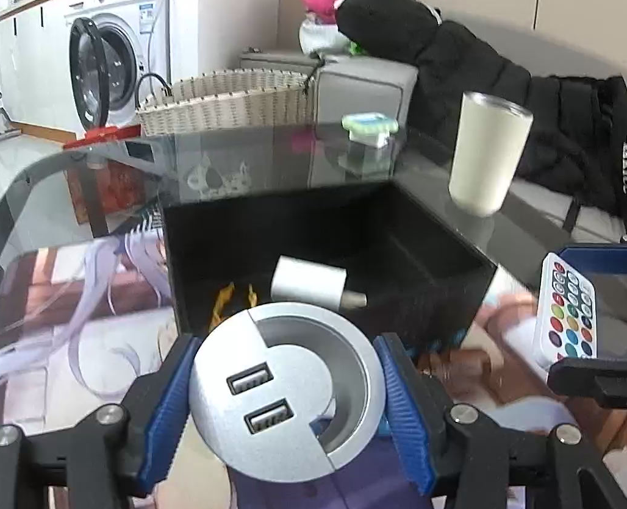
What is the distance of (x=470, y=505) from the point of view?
0.053m

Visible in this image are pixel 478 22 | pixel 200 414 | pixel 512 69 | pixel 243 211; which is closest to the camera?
pixel 200 414

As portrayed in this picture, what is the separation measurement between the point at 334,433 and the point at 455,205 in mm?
386

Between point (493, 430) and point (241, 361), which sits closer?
point (493, 430)

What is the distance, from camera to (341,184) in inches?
10.57

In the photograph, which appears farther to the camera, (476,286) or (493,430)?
(476,286)

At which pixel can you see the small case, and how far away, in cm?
(371, 125), 53.5 cm

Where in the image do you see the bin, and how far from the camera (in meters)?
[329, 228], 0.285 meters

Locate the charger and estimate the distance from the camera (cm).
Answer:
(308,281), 22.6 cm

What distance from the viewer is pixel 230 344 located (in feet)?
0.364

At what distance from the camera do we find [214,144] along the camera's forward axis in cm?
53.0

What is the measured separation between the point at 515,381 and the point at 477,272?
9.5cm

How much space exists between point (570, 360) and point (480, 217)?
0.319 meters

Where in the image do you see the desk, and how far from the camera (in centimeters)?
(59, 197), 38.2 centimeters

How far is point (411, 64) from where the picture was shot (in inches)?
32.58

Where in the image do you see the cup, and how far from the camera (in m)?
(488, 155), 0.367 m

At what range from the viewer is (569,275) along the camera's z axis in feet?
0.582

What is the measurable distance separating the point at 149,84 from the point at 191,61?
0.574 ft

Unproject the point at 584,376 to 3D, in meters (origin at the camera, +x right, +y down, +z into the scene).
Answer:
(0.109, 0.049, 0.115)

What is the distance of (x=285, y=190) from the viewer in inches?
9.96

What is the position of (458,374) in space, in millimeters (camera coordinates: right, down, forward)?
(86, 71, 203)

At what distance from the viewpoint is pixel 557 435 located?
0.218 feet

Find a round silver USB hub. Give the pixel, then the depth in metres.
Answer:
(283, 391), 0.103 metres
